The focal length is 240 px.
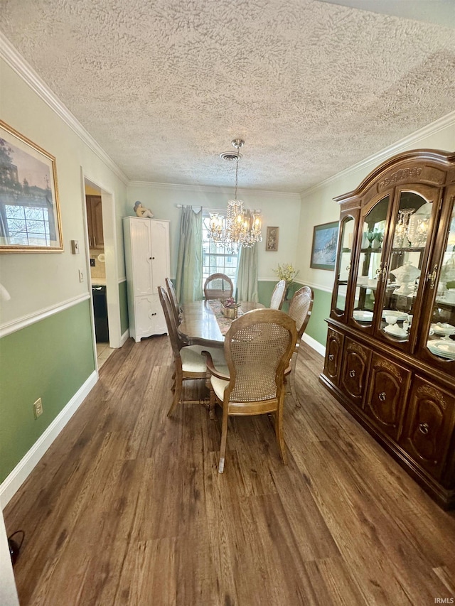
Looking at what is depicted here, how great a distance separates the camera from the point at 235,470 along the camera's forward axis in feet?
5.33

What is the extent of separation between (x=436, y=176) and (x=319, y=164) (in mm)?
1750

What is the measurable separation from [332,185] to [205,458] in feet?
12.2

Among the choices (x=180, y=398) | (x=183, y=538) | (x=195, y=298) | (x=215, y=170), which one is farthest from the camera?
(x=195, y=298)

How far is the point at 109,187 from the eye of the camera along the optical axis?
3088mm

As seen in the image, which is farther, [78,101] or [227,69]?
[78,101]

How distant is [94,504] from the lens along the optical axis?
1.38m

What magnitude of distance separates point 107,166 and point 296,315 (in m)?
2.92

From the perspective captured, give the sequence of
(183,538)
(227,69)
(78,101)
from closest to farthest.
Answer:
(183,538) < (227,69) < (78,101)

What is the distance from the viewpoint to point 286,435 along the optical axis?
197 centimetres

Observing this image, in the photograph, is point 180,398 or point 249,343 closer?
point 249,343

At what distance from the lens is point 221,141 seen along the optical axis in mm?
2416

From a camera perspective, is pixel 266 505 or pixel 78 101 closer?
pixel 266 505

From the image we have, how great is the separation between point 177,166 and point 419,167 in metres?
2.67

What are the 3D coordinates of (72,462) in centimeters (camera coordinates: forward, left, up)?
(165, 106, -109)

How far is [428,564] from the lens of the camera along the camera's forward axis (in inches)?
45.3

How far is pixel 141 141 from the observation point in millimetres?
2463

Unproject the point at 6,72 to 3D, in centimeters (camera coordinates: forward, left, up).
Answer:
(133, 122, 128)

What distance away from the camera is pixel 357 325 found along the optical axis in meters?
2.17

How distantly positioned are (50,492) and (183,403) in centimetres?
100

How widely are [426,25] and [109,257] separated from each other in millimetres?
3474

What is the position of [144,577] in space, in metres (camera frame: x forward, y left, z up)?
(1.07, 0.37, -1.23)

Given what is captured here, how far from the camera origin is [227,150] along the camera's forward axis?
2.62 metres
